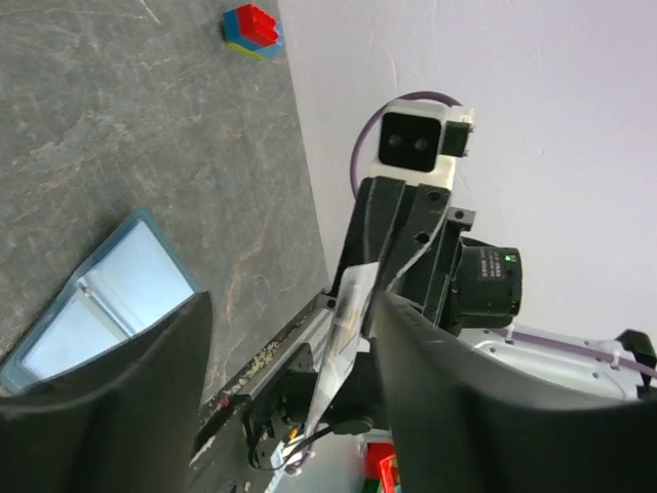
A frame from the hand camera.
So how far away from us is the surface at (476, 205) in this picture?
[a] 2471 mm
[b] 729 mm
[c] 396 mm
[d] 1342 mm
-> b
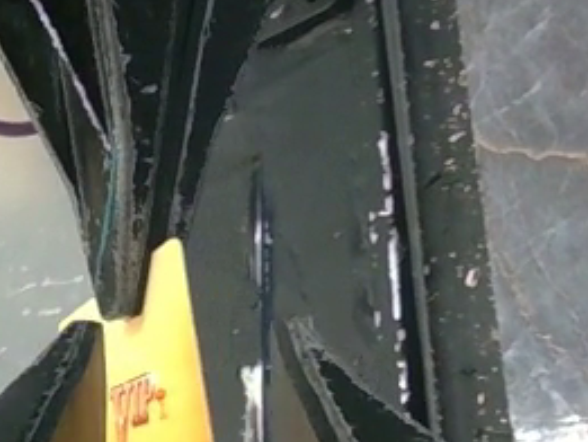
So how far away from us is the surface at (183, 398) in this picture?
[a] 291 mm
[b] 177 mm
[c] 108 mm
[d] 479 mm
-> b
